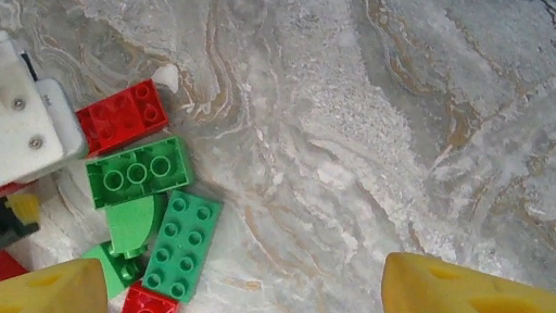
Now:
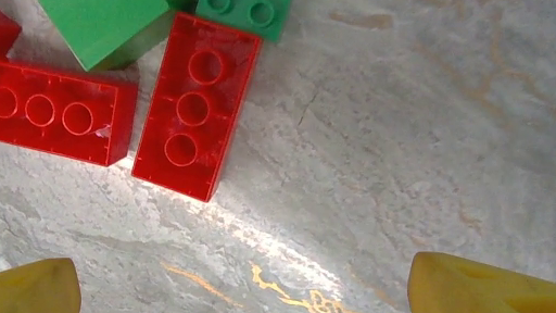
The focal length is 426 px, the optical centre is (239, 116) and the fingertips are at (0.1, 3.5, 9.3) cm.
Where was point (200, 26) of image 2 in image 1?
[142, 296]
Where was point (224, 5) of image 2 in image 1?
[156, 285]
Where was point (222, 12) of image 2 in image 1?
[155, 287]
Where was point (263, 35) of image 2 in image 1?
[179, 300]
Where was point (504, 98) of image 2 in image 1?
out of view
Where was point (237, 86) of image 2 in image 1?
out of view
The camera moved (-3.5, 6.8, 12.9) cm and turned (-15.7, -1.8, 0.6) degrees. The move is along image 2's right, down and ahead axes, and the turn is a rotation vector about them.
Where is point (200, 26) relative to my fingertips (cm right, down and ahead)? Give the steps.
In image 1: (142, 296)
Lens distortion: small
With the camera's turn undone = (142, 296) rotated by (15.7, 1.8, -0.6) degrees = (164, 170)
Disparity in y = 170 - 26 = 144 px
Pixels from centre = 170 - 116 = 54 px
Depth = (focal length * move down - pixels from centre * move ahead) / disparity = (426 * 6.8 - 54 * 12.9) / 144 = (2896.8 - 696.6) / 144 = 2200.2 / 144 = 15.3 cm
Right of the camera = (x - centre x) * depth / focal length = (200 - 239) * 15.3 / 426 = -1.4 cm
Down from the camera = (y - centre y) * depth / focal length = (26 - 116) * 15.3 / 426 = -3.2 cm
From the fingertips = (right, down, depth) - fingertips = (-1.4, -3.2, 15.3) - (0.1, 3.5, 9.3) = (-1.5, -6.7, 6.0) cm
Between the fingers? no
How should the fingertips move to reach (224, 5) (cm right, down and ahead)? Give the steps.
In image 1: (156, 285)
Lens distortion: small
With the camera's turn undone = (156, 285) rotated by (15.7, 1.8, -0.6) degrees = (176, 160)
Disparity in y = 160 - 5 = 155 px
Pixels from centre = 160 - 116 = 44 px
Depth = (focal length * move down - pixels from centre * move ahead) / disparity = (426 * 6.8 - 44 * 12.9) / 155 = (2896.8 - 567.6) / 155 = 2329.2 / 155 = 15.0 cm
Right of the camera = (x - centre x) * depth / focal length = (224 - 239) * 15.0 / 426 = -0.5 cm
Down from the camera = (y - centre y) * depth / focal length = (5 - 116) * 15.0 / 426 = -3.9 cm
From the fingertips = (right, down, depth) - fingertips = (-0.5, -3.9, 15.0) - (0.1, 3.5, 9.3) = (-0.6, -7.4, 5.7) cm
Between the fingers? no
